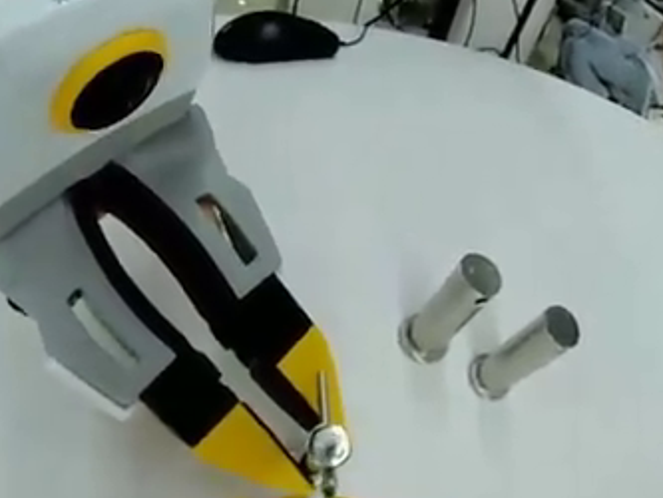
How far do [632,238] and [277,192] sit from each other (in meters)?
0.30

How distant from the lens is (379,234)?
24.5cm

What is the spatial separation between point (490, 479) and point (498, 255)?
0.14 m

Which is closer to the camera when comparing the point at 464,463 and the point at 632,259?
the point at 464,463

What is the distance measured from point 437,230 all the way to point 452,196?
0.121 feet

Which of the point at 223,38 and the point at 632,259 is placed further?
the point at 223,38

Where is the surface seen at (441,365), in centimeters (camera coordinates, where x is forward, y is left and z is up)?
(20.3, -5.6, -5.8)

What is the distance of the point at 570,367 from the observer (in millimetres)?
216

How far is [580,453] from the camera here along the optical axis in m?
0.18

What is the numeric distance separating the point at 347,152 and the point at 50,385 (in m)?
0.23

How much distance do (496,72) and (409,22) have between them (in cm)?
210.7

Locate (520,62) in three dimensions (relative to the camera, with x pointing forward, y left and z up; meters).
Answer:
(1.833, -0.956, 0.972)

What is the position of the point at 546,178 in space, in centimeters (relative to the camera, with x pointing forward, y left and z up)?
(31.7, -17.9, 6.4)

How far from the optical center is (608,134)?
1.341ft

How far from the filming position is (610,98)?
166.4 centimetres

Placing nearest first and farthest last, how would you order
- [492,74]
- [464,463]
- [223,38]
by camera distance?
[464,463] < [223,38] < [492,74]

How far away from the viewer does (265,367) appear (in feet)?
0.41

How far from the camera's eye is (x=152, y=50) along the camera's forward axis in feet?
0.23

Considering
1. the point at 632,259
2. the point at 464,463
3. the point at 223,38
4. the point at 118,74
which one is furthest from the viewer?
the point at 223,38

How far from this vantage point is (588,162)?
35.3cm

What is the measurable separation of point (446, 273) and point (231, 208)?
145 mm

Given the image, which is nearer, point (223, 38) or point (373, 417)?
point (373, 417)

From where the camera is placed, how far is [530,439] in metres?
0.19
